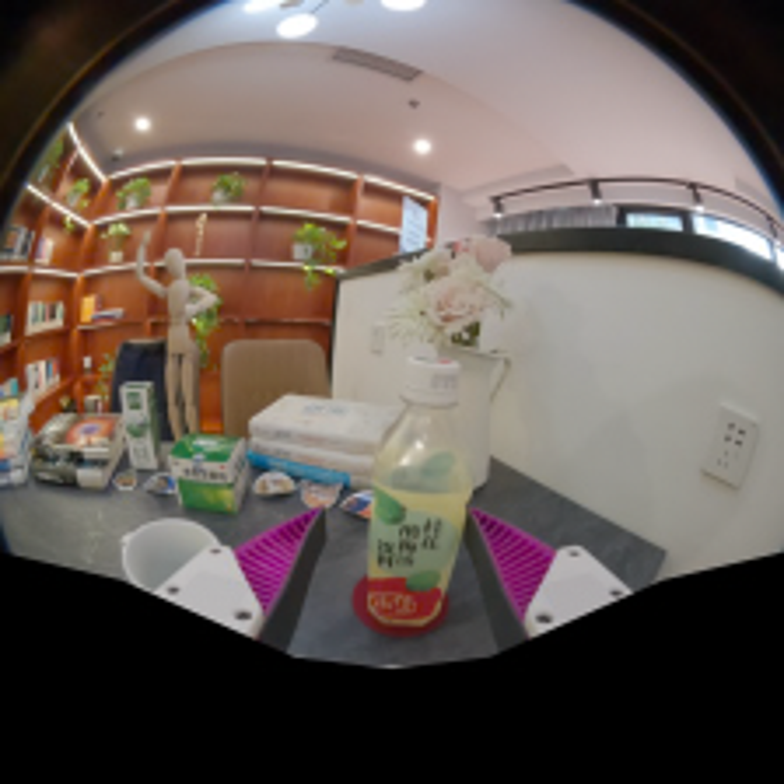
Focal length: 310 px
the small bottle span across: 5 centimeters.
